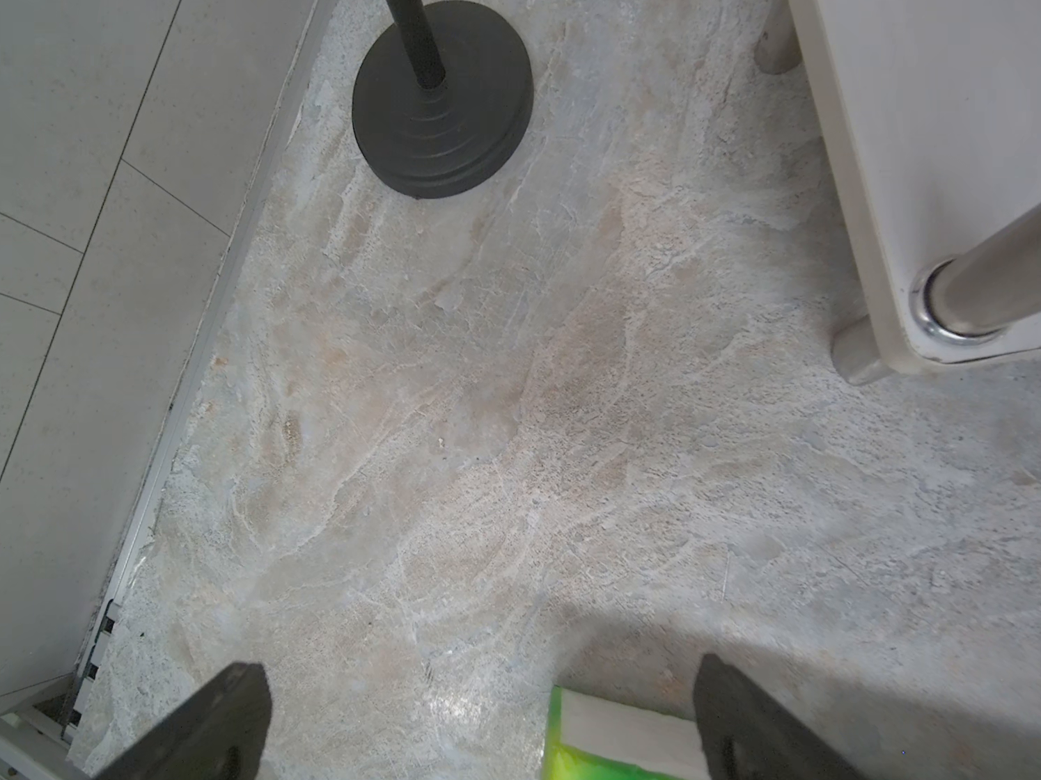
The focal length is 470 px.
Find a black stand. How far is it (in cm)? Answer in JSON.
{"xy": [440, 99], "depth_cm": 26.8}
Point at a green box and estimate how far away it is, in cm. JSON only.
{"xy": [616, 767], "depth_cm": 16.7}
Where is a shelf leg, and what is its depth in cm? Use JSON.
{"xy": [964, 287], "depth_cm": 14.7}
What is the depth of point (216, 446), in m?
0.289
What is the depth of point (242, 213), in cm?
32.8
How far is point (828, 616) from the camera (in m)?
0.210
